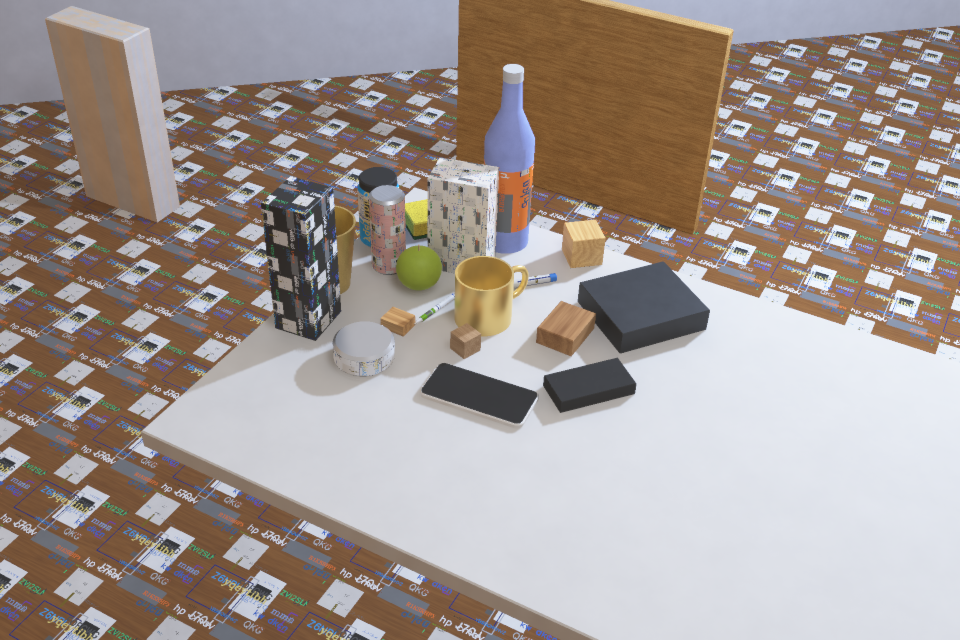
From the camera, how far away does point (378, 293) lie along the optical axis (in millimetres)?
1658

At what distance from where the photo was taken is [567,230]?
1.71m

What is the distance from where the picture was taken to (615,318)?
1.57 metres

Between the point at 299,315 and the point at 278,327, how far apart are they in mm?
52

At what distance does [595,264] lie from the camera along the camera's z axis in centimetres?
172.6

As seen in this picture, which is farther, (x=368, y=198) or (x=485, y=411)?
(x=368, y=198)

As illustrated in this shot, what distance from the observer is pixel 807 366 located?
155.5cm

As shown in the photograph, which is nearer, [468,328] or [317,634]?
[468,328]

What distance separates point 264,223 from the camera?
1470 mm

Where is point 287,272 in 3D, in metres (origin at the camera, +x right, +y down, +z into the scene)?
(-0.264, -0.065, 1.508)

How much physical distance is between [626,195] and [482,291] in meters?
1.91

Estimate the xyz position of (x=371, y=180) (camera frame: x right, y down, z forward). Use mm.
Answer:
(-166, -214, 1683)

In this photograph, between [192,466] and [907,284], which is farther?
[907,284]

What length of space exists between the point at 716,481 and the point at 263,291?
1.92 m

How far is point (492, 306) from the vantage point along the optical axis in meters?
1.55

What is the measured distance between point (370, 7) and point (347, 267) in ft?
8.29

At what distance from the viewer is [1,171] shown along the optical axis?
3492 mm
